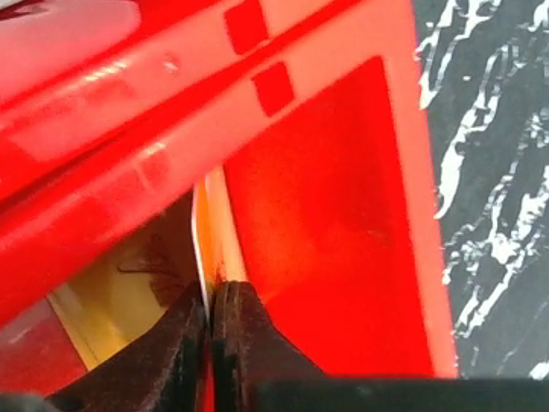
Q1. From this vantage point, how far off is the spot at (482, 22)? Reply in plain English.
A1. The spot at (482, 22) lies at roughly 27 cm from the camera.

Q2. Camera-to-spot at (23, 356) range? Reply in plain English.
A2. From the lens, the spot at (23, 356) is about 15 cm away.

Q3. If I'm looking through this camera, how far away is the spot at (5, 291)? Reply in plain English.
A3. The estimated depth of the spot at (5, 291) from the camera is 7 cm.

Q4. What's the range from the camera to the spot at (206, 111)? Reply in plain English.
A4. The camera is separated from the spot at (206, 111) by 8 cm.

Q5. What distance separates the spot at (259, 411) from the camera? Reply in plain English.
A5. The spot at (259, 411) sits 4 cm from the camera.

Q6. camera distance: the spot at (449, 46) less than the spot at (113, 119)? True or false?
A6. false

